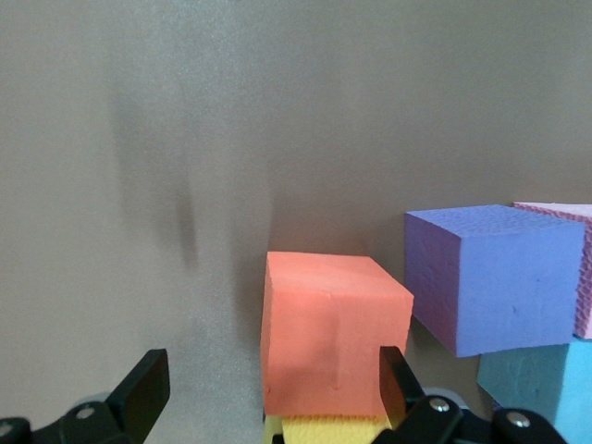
[request] Would the point at (566,169) be more than 10 cm from the camera in this shot? Return a boolean.
[reply] True
[request] I need the actual distance from the point at (462,105) to the orange block at (333,333), not the on-screen one.
[reply] 14.8 cm.
[request] Tell me the distance between the point at (566,169) and the point at (513,125).
[reply] 4.8 cm.
[request] How much distance separates the camera from the orange block at (333,333)?
[reply] 14.9 cm.
[request] I'm checking: the point at (513,125) further than 16 cm from the camera? Return a boolean.
[reply] True
[request] From this vantage point, how far off is the point at (186,351)?
[reply] 21.1 cm.
